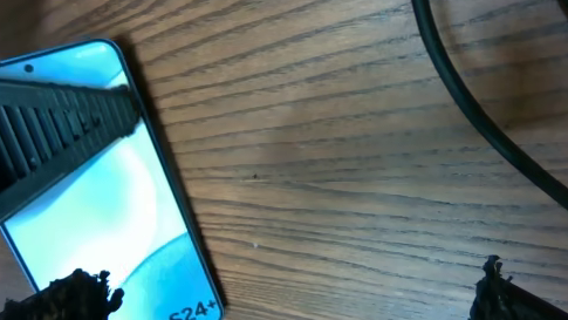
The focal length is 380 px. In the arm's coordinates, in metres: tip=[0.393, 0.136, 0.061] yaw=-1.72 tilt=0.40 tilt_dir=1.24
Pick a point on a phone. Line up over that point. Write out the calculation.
Phone: pixel (151, 261)
Going straight down, the gripper lands at: (359, 185)
Error right in the image ≈ -0.101 m
Error up in the image ≈ -0.055 m
Image right, in the arm's axes = (cos(yaw), sin(yaw)) = (cos(-1.72), sin(-1.72)) = (-0.149, -0.989)
Image up, in the arm's axes = (-sin(yaw), cos(yaw)) = (0.989, -0.149)
Move = error right × image right + error up × image up = -0.101 × (-0.149, -0.989) + (-0.055) × (0.989, -0.149) = (-0.039, 0.108) m
New position = tip + move = (0.393, 0.136) + (-0.039, 0.108) = (0.354, 0.244) m
Distance to move = √((-0.039)² + 0.108²) = 0.115 m
Already lined up (within 0.02 m)? 0.115 ≥ 0.02, so no
